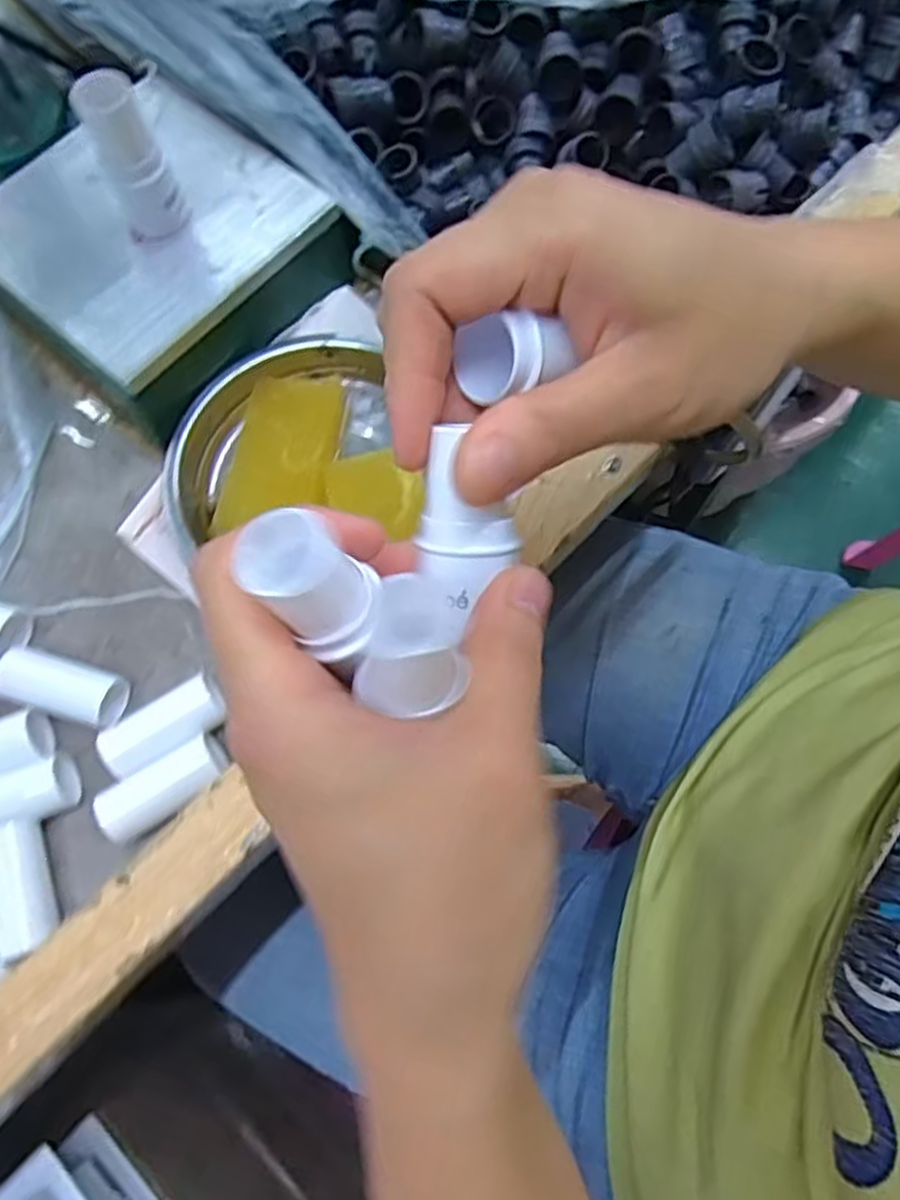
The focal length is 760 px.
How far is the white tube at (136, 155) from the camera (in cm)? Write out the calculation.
Endpoints: (90, 71), (169, 238)
True size ≈ 7.2 cm
Size in the image = √((169 - 90)² + (238 - 71)²) = 185 px
Distance from the camera = focal length × true size / size in the image = 760 × 7.2 / 185 = 29.6 cm
